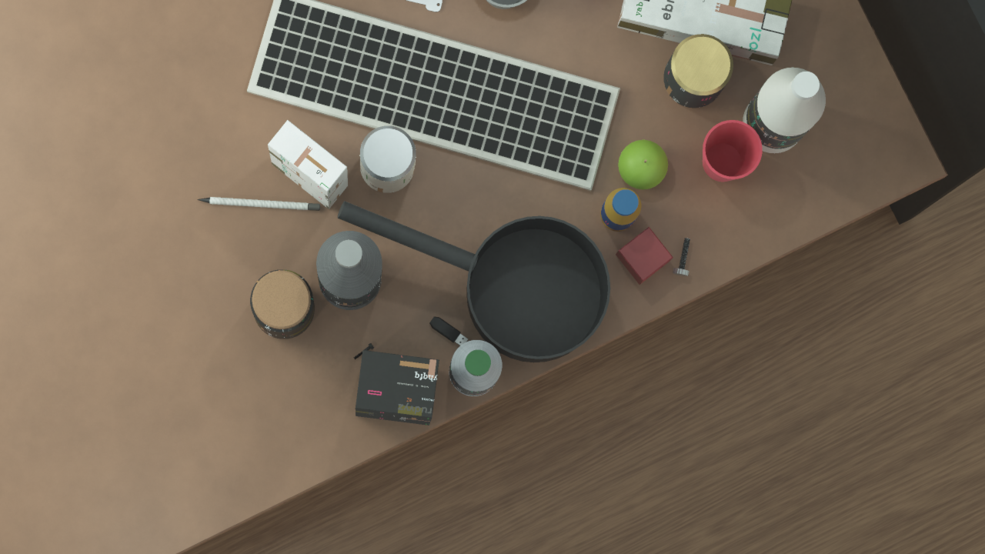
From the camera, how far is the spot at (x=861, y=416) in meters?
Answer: About 4.65 metres.
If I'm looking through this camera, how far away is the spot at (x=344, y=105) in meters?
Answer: About 4.02 metres.
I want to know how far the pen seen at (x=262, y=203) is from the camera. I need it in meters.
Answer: About 4.01 metres.
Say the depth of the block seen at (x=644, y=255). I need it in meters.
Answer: About 3.98 metres.
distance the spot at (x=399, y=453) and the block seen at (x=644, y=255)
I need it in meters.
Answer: About 0.76 metres.
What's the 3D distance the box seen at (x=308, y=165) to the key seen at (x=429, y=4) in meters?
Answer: About 0.32 metres.
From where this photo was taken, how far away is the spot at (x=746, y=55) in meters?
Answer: About 4.03 metres.
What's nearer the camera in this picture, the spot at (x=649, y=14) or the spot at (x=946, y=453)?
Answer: The spot at (x=649, y=14).
